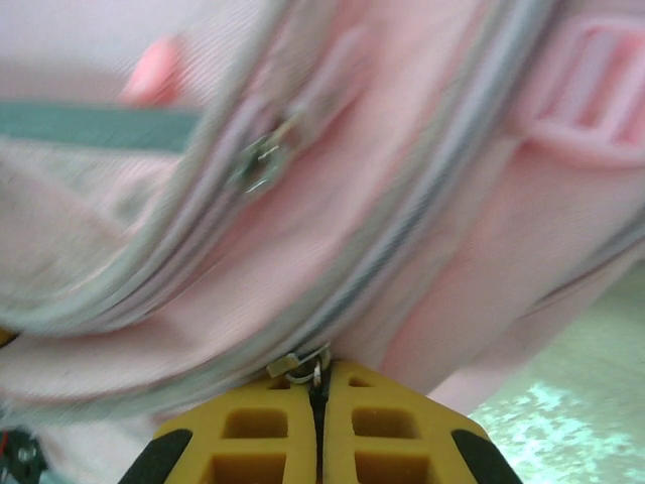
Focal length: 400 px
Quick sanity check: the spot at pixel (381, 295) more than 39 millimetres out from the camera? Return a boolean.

True

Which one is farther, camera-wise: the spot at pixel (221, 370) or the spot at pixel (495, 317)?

spot at pixel (495, 317)

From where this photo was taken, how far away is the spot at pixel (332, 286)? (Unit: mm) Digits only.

80

